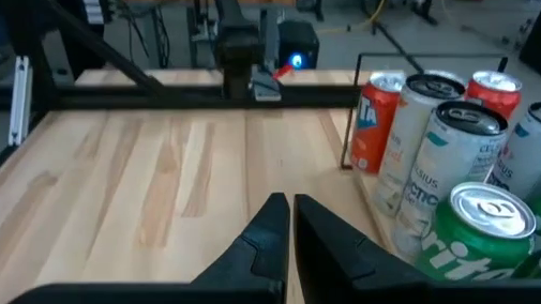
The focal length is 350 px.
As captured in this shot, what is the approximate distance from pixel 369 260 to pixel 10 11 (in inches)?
27.35

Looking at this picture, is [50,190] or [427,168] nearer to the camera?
[427,168]

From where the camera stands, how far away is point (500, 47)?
3.385m

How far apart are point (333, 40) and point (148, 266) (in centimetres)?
354.9

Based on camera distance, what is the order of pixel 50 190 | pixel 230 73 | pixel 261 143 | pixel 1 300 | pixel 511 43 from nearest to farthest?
pixel 1 300 → pixel 50 190 → pixel 261 143 → pixel 230 73 → pixel 511 43

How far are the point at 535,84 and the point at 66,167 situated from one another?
3406mm

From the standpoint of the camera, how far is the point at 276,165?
1.793ft

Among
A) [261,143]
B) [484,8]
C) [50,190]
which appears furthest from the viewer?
[484,8]

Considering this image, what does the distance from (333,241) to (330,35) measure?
3885 mm

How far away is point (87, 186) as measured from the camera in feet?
1.609

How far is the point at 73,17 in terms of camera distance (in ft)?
1.998

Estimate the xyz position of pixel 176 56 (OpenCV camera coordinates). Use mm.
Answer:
(-611, -621, 2246)

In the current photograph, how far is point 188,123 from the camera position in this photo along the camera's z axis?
63.7 centimetres

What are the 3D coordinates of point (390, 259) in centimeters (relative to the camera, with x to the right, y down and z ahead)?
(2.3, 2.0, 6.6)

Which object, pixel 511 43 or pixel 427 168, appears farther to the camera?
pixel 511 43

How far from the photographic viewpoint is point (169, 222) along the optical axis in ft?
1.455

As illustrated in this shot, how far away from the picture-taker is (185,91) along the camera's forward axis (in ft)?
2.317

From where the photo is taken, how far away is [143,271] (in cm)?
38.4

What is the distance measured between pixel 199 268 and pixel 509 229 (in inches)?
11.69

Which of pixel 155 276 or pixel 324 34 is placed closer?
pixel 155 276

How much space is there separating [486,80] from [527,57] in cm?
350.6

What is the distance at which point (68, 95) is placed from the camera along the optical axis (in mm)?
675

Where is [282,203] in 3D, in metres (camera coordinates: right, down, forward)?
(0.003, 0.014, 0.097)
